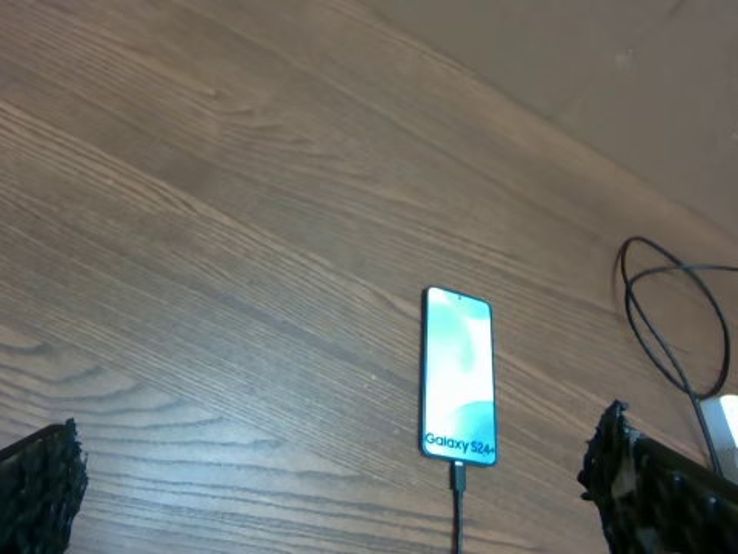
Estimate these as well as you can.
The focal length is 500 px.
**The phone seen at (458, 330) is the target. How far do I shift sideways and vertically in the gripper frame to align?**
Right by 13.0 cm / down by 18.1 cm.

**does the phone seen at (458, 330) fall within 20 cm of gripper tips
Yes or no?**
No.

